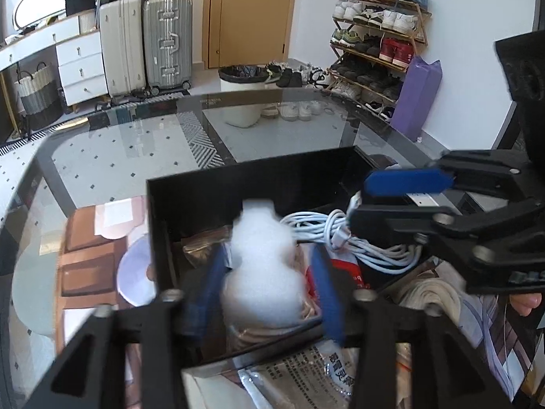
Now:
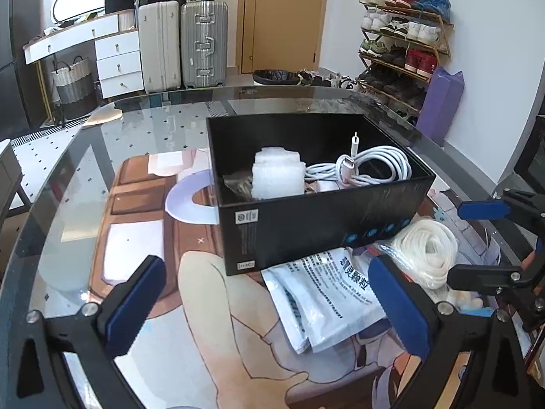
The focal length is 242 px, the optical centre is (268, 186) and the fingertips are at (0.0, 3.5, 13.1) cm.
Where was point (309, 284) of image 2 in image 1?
[295, 392]
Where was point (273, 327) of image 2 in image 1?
out of view
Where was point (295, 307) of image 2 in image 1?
out of view
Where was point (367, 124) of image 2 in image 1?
[358, 155]
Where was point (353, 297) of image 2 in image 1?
[345, 401]
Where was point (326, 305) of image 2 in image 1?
out of view
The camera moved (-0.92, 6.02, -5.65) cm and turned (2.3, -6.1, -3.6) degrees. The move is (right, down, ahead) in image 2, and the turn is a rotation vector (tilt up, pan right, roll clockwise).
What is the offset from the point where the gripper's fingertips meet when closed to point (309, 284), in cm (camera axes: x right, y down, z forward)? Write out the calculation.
In image 1: (295, 392)
Lens distortion: too large to triangulate
Depth ≈ 15.3 cm
Right of the camera ≈ 2.8 cm
Down from the camera ≈ 6.6 cm
From the fingertips = (right, down, depth) - fingertips = (2.8, 6.6, 15.3) - (0.0, 3.5, 13.1) = (2.8, 3.1, 2.2) cm
Is that point where the fingertips would close? no
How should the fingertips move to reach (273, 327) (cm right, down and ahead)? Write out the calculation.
In image 1: out of view, so can't triangulate
Depth ≈ 14.5 cm
Right of the camera ≈ 0.3 cm
Down from the camera ≈ 9.5 cm
From the fingertips = (right, down, depth) - fingertips = (0.3, 9.5, 14.5) - (0.0, 3.5, 13.1) = (0.3, 6.0, 1.4) cm
Is that point where the fingertips would close? no
